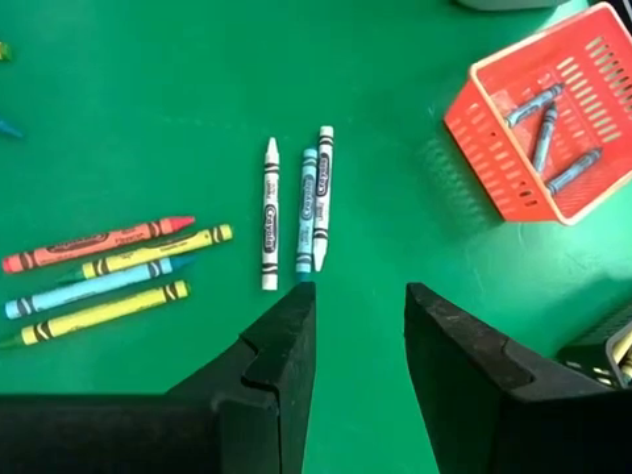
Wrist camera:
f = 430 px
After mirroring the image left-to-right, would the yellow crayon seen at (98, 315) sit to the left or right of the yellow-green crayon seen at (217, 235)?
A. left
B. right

B.

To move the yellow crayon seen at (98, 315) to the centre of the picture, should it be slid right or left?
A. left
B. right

B.

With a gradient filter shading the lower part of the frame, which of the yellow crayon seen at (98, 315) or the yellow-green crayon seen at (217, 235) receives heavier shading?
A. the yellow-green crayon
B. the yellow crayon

B.

